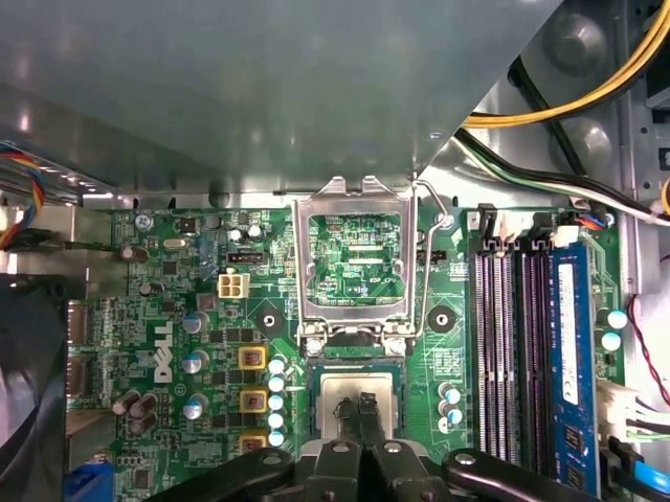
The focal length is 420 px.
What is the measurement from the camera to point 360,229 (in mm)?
185

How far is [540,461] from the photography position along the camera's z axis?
173 millimetres

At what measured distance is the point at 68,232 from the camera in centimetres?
15.6

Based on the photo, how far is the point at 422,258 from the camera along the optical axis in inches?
7.05

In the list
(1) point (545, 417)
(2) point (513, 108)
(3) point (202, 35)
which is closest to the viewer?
(3) point (202, 35)

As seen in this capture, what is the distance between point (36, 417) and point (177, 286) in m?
0.071

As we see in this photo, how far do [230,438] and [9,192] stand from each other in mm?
130

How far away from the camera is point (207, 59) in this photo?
0.076m

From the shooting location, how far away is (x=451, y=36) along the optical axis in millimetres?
70

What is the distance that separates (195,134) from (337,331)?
0.323 ft

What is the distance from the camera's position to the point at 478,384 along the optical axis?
17.6cm

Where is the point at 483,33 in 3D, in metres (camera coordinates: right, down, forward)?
(0.025, -0.038, 0.069)

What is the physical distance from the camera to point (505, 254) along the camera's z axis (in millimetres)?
180

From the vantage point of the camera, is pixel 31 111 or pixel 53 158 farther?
pixel 53 158

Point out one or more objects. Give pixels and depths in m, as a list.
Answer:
- green board (179, 263): 0.184 m

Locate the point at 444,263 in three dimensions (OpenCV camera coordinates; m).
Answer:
(0.048, 0.003, 0.184)

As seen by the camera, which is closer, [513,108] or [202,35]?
[202,35]
